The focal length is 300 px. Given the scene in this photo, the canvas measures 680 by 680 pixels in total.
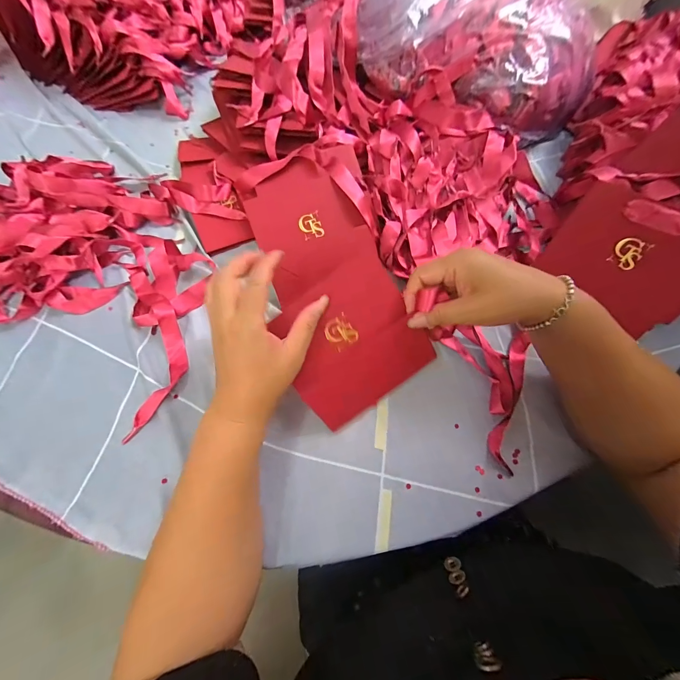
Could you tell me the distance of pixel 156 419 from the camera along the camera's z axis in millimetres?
330

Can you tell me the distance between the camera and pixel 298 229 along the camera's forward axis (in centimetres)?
37.4

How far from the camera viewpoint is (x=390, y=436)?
0.327 metres

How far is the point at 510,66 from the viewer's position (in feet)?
1.238

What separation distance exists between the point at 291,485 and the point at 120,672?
16.9 centimetres

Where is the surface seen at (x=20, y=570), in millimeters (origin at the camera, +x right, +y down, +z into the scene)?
(-1380, 995, 1298)

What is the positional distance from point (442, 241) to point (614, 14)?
0.565m

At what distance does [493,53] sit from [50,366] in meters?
0.686

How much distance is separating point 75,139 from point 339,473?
67.8cm

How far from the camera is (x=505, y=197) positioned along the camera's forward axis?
418mm

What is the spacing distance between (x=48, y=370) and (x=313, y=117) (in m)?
0.475

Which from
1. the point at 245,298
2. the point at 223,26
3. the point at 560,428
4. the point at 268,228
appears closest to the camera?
the point at 245,298

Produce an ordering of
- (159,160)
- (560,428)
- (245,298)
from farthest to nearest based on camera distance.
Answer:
(159,160) → (560,428) → (245,298)

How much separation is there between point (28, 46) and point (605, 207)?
0.969 m

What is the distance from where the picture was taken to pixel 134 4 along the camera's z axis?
1.653 ft

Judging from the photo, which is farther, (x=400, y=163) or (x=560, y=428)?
(x=400, y=163)

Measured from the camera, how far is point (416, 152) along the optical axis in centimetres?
40.2

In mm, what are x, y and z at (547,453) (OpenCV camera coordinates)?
(215, 118, 312)

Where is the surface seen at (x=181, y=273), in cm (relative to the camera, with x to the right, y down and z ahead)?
(-21.1, -8.9, 40.1)

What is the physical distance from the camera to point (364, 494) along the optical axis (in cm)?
30.5

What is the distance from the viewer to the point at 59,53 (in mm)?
504

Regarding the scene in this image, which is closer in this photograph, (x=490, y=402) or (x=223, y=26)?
(x=490, y=402)

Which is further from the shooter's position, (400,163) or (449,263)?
(400,163)
